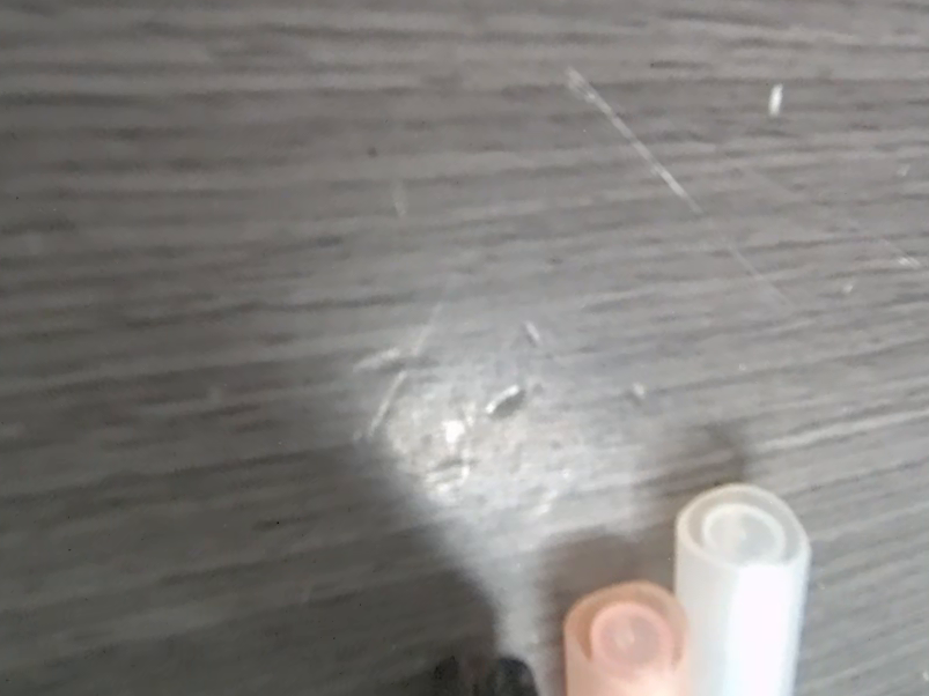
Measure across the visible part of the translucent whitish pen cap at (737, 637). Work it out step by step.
True span: about 1.3 cm
Opposite edges: (691, 636), (800, 639)
Span in the image = sqrt((800 - 691)^2 + (639 - 636)^2) = 109 px
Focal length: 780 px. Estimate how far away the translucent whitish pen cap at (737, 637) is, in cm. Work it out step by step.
Depth = focal length * true span / span in the image = 780 * 1.3 / 109 = 9.3 cm
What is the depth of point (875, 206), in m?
0.095
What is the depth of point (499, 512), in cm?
8.9
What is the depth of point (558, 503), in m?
0.092
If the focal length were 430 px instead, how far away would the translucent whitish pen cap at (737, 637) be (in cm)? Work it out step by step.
Depth = focal length * true span / span in the image = 430 * 1.3 / 109 = 5.1 cm
